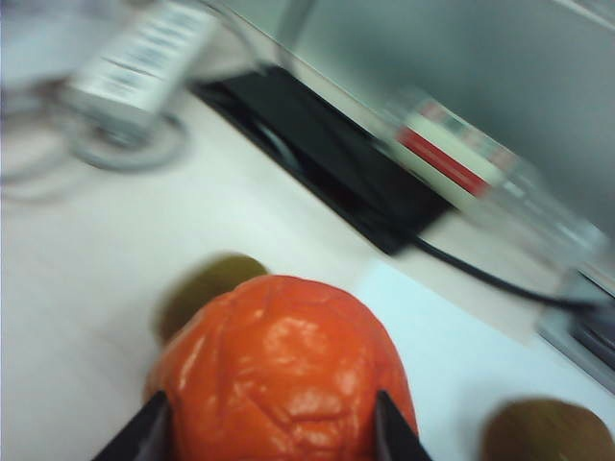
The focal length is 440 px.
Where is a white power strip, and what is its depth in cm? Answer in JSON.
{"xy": [122, 90], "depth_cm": 32.6}
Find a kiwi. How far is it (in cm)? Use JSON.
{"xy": [534, 429], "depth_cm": 21.9}
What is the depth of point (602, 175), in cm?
34.9
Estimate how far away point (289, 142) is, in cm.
38.5
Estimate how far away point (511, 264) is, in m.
0.367
